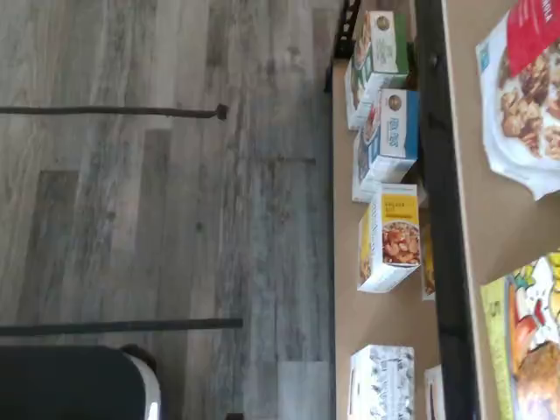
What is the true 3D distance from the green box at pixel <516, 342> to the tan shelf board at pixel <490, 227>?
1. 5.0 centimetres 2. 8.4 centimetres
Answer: 2
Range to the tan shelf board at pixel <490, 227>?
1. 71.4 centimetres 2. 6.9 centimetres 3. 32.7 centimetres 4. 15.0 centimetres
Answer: 3
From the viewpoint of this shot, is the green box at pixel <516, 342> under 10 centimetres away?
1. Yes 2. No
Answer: 2
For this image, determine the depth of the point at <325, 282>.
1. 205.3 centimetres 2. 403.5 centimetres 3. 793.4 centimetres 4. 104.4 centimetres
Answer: 4
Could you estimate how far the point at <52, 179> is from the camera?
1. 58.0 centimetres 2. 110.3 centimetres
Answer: 2
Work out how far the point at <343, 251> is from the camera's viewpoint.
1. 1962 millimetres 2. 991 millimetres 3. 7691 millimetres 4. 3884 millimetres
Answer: 2
